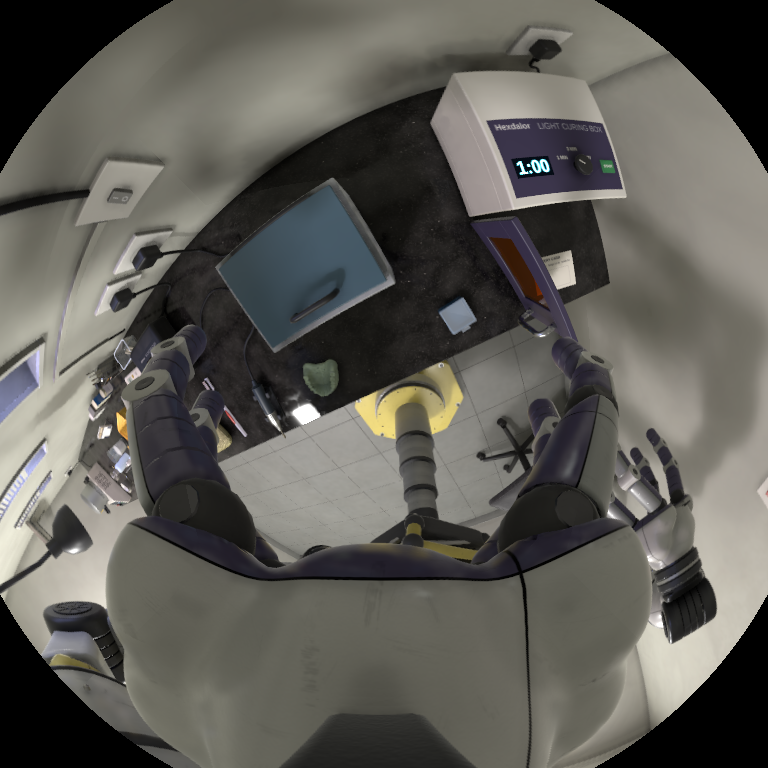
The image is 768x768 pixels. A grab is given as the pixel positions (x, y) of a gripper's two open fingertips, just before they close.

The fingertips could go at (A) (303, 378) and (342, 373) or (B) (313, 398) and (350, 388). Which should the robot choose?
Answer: A

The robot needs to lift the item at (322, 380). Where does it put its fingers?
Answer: [[300, 367], [341, 384]]

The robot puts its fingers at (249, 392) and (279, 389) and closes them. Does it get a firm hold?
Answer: Yes

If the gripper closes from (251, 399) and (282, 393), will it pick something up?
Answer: Yes

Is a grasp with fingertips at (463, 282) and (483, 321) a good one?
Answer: No

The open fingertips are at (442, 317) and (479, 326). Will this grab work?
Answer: No

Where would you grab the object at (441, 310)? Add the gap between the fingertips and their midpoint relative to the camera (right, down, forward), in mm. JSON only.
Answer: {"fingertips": [[440, 324], [472, 303]], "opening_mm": 71, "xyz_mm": [128, -124, 446]}

